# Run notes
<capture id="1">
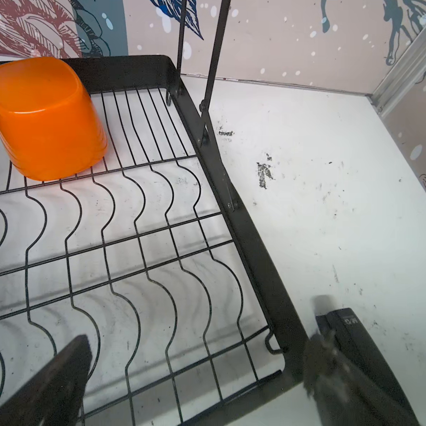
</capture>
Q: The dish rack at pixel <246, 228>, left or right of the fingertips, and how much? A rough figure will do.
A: right: 52 millimetres
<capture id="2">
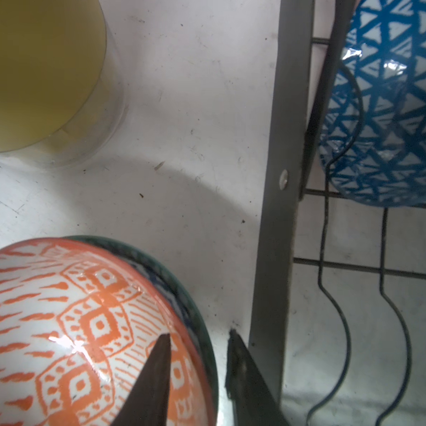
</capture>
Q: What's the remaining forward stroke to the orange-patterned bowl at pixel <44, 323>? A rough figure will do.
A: 25 millimetres
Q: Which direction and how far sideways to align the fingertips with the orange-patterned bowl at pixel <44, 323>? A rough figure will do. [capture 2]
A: left: 79 millimetres
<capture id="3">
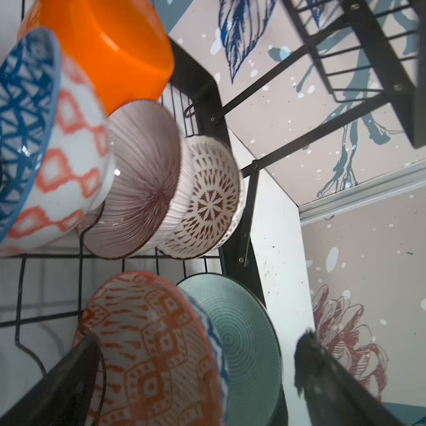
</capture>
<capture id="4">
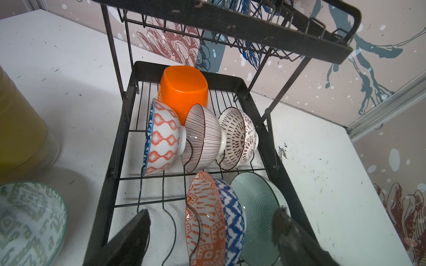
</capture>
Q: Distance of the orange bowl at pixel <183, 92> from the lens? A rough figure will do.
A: 276 millimetres
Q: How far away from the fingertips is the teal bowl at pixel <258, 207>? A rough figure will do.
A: 153 millimetres
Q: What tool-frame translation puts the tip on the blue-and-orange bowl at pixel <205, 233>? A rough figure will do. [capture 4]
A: left: 8 millimetres; down: 146 millimetres; forward: 77 millimetres
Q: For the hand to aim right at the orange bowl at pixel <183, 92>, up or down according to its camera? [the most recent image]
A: up
